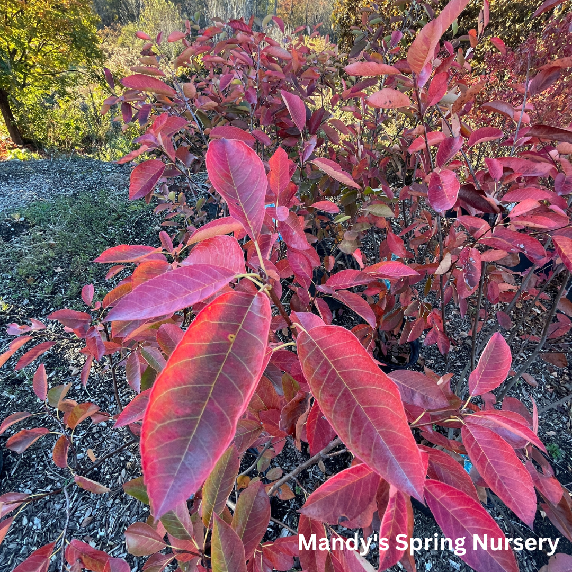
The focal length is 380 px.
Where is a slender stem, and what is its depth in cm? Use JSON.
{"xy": [304, 465], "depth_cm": 23.1}
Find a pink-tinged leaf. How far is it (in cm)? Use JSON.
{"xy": [202, 396], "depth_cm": 12.1}
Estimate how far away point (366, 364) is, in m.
0.139
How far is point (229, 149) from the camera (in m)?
0.171
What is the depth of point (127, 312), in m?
0.139
